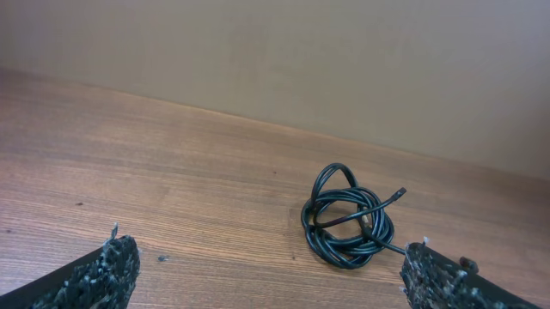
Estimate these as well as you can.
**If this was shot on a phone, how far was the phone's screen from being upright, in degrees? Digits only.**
29

